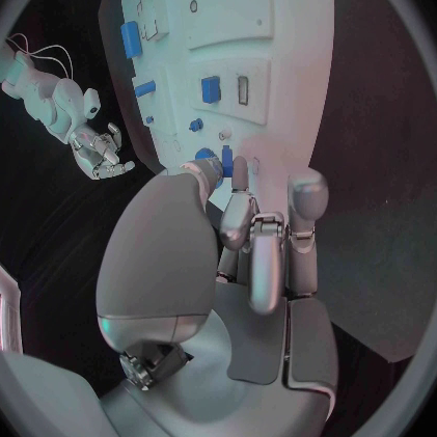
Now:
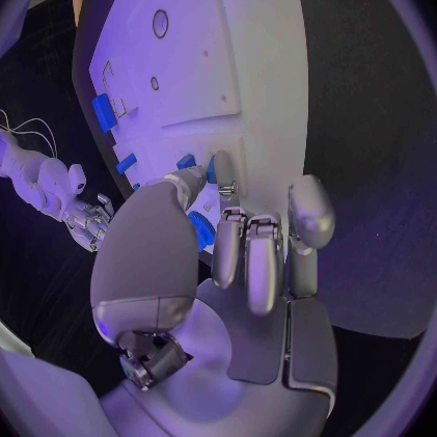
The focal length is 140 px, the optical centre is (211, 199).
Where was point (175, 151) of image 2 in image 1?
[200, 75]
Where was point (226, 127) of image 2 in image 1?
[257, 52]
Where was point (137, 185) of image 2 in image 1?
[150, 118]
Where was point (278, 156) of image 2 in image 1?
[303, 86]
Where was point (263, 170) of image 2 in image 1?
[286, 100]
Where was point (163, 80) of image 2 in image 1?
[203, 3]
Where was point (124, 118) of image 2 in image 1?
[151, 43]
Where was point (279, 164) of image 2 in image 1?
[303, 95]
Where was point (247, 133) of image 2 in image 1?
[276, 60]
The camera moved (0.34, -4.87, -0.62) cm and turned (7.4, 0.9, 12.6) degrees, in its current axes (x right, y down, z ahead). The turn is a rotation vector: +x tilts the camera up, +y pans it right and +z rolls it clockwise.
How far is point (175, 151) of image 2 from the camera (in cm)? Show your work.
Same point in image 1: (200, 75)
Lens distortion: too large to triangulate
Estimated depth: about 16.2 cm
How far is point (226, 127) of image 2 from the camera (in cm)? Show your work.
Same point in image 1: (257, 52)
Lens distortion: too large to triangulate
Estimated depth: about 11.6 cm
